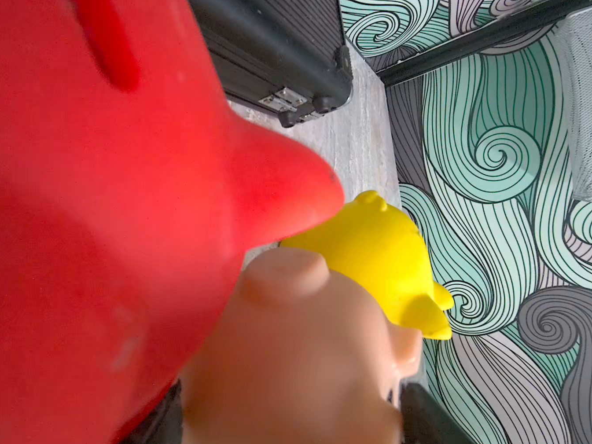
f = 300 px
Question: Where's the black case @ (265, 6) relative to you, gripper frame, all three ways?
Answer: 0.4 in left, then 4.5 in up, then 4.6 in forward

